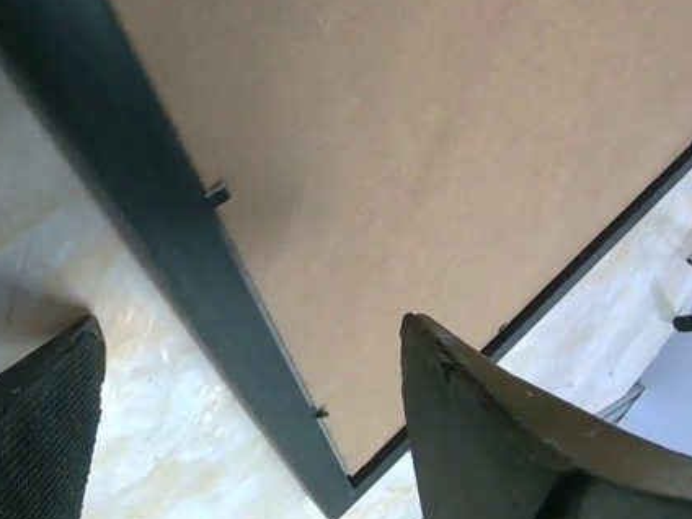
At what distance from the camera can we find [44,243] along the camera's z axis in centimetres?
12.2

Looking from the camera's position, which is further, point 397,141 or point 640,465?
point 397,141

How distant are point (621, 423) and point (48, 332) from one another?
2.825ft

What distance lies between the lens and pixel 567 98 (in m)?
0.237

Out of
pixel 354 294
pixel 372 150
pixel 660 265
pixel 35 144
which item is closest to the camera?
pixel 35 144

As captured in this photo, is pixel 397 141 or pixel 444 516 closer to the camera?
pixel 444 516

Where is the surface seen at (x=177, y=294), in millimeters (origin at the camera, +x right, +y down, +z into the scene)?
(-37, 8, 151)

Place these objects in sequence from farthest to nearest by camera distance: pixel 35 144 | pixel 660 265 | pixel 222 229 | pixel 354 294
pixel 660 265 > pixel 354 294 > pixel 222 229 > pixel 35 144

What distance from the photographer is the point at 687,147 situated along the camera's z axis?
363 mm

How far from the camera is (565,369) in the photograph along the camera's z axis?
507 millimetres

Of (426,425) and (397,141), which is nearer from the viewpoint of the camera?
(426,425)

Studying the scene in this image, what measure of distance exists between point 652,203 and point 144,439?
0.278 metres

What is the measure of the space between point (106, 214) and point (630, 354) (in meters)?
0.621

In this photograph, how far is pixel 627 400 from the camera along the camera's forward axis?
839 millimetres

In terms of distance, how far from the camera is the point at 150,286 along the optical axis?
0.495 ft

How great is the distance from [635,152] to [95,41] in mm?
265

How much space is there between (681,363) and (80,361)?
0.845m

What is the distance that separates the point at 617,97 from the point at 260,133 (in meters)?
0.172

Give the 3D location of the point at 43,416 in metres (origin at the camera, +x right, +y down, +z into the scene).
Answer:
(-0.045, 0.024, 0.100)

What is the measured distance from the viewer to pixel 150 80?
4.52 inches

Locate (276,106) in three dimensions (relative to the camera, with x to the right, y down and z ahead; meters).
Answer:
(-0.014, -0.031, 0.141)

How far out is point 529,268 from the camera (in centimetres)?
30.4

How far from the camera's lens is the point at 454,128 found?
0.197 metres
